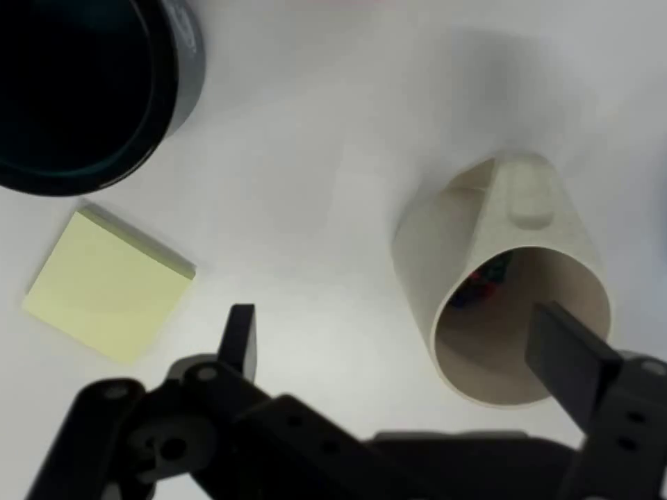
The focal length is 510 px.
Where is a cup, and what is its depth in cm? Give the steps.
Location: (501, 210)
Endpoints: (419, 327), (591, 241)
Size in the image = sqrt((591 - 419)^2 + (327 - 241)^2) = 192 px
Physical size ≈ 7.6 cm
Depth = focal length * physical size / size in the image = 510 * 7.6 / 192 = 20.2 cm
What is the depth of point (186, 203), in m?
0.299
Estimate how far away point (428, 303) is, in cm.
21.4
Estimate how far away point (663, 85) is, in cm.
26.9
